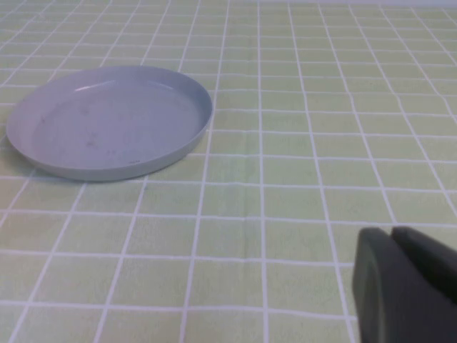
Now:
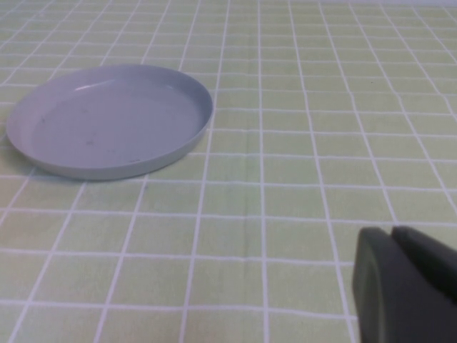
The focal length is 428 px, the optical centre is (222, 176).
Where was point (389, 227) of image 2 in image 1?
[389, 228]
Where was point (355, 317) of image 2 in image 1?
[354, 318]
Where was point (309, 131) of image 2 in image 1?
[308, 132]
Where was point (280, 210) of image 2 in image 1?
[279, 211]
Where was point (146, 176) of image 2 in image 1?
[146, 177]
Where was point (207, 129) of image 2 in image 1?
[206, 130]
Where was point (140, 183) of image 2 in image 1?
[140, 184]
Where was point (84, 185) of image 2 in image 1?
[84, 186]
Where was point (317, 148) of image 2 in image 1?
[316, 149]
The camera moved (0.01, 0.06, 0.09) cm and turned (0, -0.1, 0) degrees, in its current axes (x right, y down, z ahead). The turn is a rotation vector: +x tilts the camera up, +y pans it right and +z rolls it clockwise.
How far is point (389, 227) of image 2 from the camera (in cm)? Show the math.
Same point in image 1: (389, 228)
Lens distortion: small
Corrected for the turn = (389, 228) rotated by (0, 0.1, 0) degrees = (390, 228)
Parallax in x = 390 - 389 = 1 px, too small to triangulate
Depth by eye ≈ 32.3 cm
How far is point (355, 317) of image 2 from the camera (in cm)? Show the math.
Same point in image 1: (354, 318)
Lens distortion: small
Corrected for the turn = (354, 318) rotated by (0, 0.1, 0) degrees = (355, 318)
Parallax in y = 318 - 317 = 1 px, too small to triangulate
Depth by eye ≈ 26.3 cm
